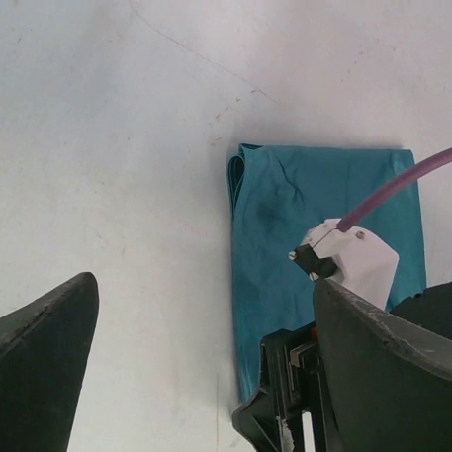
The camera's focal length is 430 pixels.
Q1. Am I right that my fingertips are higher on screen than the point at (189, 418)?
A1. yes

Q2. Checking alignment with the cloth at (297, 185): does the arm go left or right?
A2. right

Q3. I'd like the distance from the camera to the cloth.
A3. approx. 37.1 centimeters

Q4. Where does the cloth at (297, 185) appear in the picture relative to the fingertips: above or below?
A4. above

